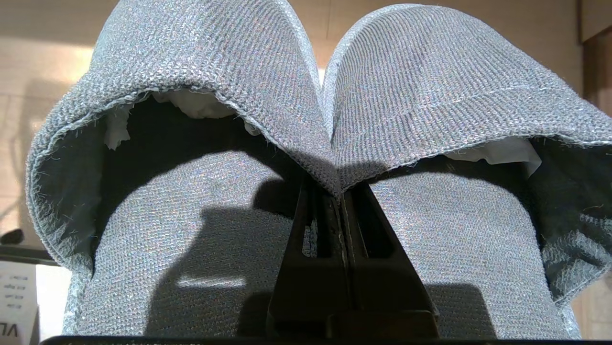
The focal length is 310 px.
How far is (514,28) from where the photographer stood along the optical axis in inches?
26.07

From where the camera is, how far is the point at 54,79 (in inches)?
24.24

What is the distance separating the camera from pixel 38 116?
0.606 meters

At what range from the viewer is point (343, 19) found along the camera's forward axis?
652 millimetres

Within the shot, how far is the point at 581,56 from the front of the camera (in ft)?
2.166

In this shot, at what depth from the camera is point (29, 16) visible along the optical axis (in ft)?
2.076

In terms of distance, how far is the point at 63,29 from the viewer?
0.631 meters

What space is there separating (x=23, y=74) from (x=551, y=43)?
1.107 metres

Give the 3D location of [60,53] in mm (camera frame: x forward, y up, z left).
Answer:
(624, 244, 501)

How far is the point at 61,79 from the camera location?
61.6 centimetres

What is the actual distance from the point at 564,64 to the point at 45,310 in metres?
0.978

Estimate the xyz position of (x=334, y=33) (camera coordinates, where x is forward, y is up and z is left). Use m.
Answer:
(0.649, 0.294, -0.061)

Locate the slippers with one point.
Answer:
(306, 96)
